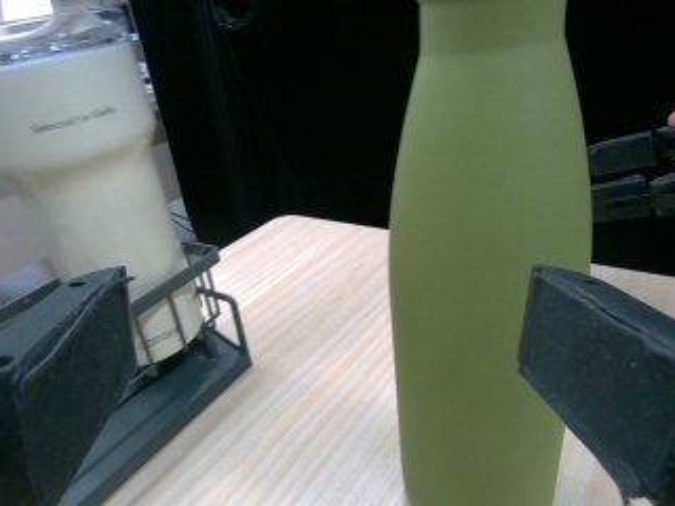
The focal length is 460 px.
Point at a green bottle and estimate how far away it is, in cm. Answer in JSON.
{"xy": [488, 243], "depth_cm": 14.2}
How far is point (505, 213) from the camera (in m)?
0.14
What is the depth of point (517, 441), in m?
0.17
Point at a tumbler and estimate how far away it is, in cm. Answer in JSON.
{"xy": [81, 180], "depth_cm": 24.6}
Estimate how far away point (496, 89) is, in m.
0.13
